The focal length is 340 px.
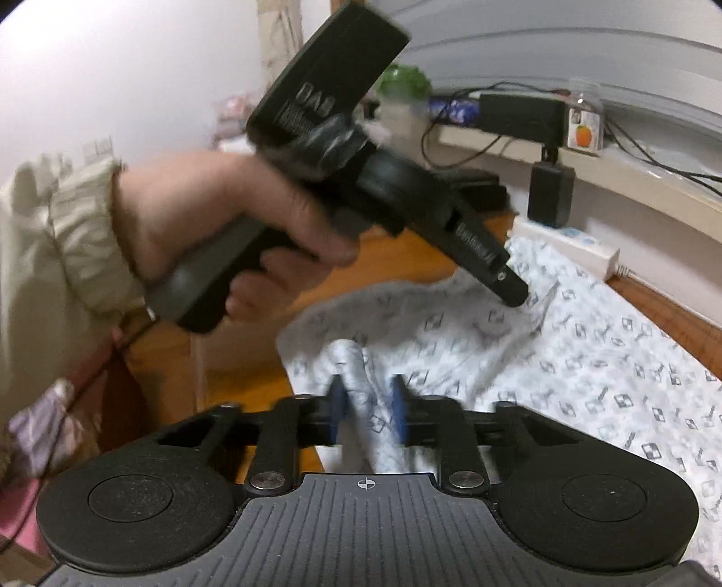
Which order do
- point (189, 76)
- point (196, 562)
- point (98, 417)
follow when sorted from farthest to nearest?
point (189, 76)
point (98, 417)
point (196, 562)

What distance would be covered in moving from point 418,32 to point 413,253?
579 mm

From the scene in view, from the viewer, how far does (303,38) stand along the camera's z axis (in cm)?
95.4

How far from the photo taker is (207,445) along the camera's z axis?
0.065 meters

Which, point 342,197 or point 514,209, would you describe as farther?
point 514,209

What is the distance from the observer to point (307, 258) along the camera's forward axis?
163 millimetres

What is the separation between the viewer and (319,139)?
0.403 ft

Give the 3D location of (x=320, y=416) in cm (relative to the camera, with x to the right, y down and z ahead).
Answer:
(-1.4, 3.1, 9.0)

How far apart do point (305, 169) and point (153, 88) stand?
60.02 inches

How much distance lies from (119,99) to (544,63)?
155.9cm

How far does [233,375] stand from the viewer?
8.20 inches

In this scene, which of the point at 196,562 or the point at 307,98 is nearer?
the point at 196,562

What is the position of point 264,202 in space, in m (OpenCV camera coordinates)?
(-0.046, -0.044, 0.138)

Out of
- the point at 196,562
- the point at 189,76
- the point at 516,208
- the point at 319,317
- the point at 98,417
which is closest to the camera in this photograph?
the point at 196,562

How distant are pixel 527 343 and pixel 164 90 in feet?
5.229

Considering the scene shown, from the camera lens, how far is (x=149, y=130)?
1088 millimetres

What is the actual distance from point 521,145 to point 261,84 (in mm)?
1309

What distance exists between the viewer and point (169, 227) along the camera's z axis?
13.7cm

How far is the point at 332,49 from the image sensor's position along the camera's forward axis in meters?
0.125

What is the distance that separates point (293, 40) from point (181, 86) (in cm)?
54.1

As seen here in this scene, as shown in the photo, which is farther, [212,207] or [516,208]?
[516,208]

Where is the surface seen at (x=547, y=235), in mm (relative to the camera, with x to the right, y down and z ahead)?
(171, -65, 291)

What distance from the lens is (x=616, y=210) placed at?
276 millimetres
